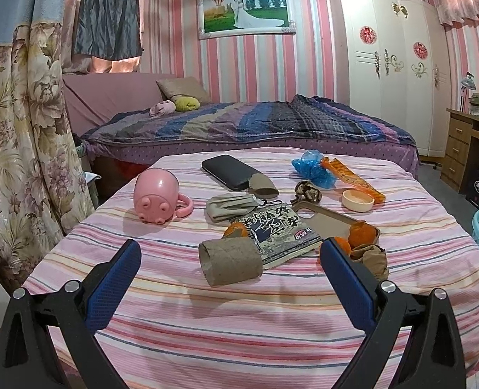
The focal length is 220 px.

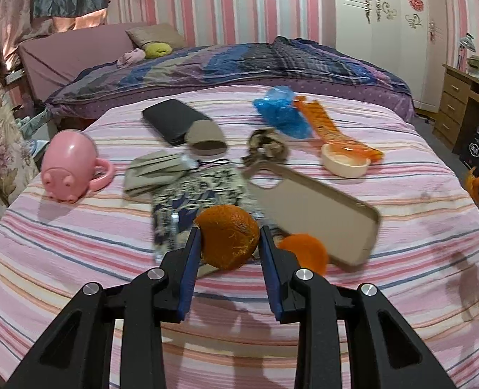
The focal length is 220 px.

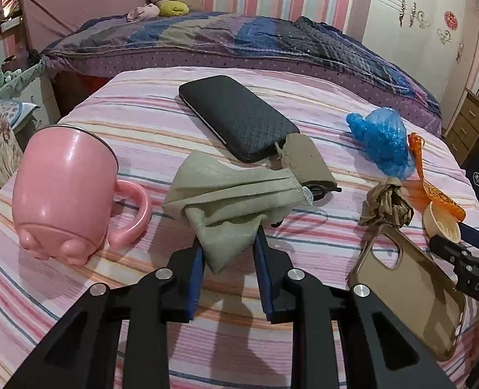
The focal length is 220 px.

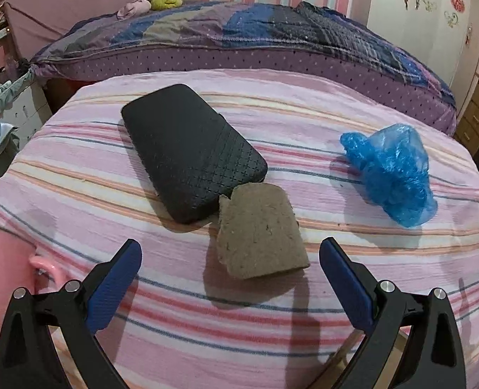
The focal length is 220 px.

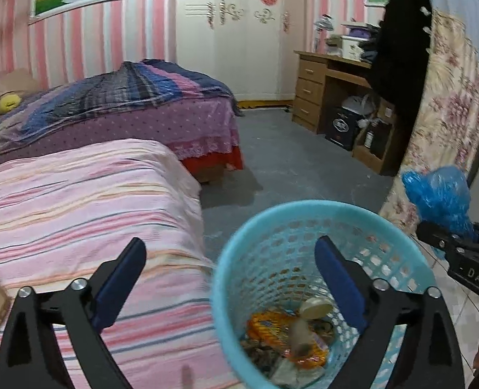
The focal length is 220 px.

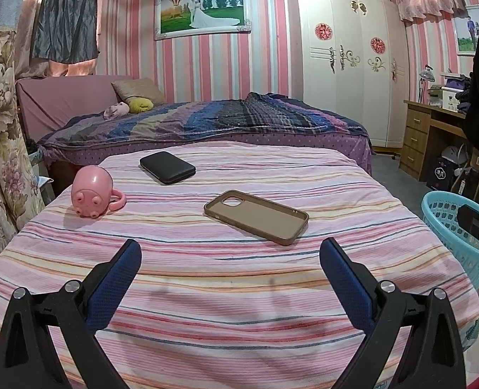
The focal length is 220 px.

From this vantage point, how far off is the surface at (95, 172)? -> 31.6 centimeters
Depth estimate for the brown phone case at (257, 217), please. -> 32.1 centimeters
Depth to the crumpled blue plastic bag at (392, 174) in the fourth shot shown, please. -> 12.9 centimeters
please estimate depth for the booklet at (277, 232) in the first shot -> 29.3 centimeters
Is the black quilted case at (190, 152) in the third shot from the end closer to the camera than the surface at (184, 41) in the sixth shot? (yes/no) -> yes
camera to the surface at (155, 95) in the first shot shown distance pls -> 223.0 centimeters
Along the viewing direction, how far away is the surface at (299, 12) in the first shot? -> 207.8 centimeters
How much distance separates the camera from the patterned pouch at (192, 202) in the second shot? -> 20.0 centimeters
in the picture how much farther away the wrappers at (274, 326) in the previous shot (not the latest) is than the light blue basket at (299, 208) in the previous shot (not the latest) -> 4.5 centimeters
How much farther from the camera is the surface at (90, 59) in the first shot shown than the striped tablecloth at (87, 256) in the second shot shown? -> 107.4 centimeters
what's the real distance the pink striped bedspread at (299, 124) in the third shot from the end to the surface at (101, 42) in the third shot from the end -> 94.0 centimeters
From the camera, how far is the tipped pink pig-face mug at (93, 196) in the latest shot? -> 29.3 centimeters
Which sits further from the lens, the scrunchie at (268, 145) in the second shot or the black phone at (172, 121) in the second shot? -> the black phone
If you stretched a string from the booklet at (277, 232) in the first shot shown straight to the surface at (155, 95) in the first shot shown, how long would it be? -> 250.4 centimeters
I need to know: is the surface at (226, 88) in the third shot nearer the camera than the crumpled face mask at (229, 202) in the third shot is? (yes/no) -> no
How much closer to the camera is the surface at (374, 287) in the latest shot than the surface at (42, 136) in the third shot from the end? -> 12.0 centimeters
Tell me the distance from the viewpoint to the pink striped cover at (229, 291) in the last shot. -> 20.3 centimeters
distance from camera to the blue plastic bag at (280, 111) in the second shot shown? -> 29.0 centimeters
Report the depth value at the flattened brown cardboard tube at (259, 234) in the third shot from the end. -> 11.7 centimeters
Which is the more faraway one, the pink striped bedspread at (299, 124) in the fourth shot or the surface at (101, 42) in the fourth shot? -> the surface at (101, 42) in the fourth shot
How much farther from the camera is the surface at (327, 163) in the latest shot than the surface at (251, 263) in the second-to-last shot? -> 23.6 centimeters
